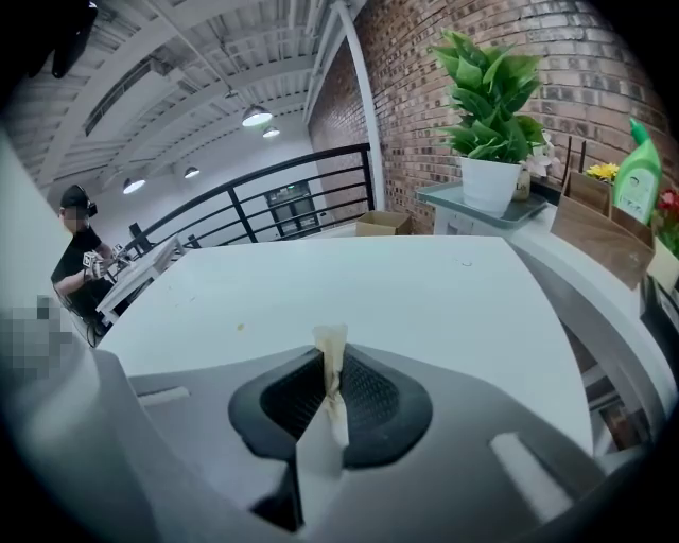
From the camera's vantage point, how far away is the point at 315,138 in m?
3.919

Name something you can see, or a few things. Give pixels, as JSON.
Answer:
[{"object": "potted plant", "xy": [489, 95]}, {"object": "green bottle", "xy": [639, 159]}]

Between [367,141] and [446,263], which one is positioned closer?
[446,263]

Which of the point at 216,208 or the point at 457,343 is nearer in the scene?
the point at 457,343

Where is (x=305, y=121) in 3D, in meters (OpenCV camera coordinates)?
(-1.018, -4.703, 4.136)

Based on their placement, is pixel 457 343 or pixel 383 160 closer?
pixel 457 343

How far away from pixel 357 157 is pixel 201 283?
7.802 ft

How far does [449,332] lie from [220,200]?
6.289 metres

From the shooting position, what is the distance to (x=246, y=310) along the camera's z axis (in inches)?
6.56

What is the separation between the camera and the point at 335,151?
4.342ft

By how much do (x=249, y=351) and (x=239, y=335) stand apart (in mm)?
26

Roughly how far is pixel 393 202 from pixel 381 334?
1.681 metres

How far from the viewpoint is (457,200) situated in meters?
0.252

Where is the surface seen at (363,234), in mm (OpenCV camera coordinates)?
(244, -275, 1417)

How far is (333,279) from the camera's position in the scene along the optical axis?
0.584 ft

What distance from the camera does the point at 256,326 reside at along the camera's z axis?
0.146 meters

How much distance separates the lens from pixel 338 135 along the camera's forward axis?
225.7 cm

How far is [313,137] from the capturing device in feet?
13.670
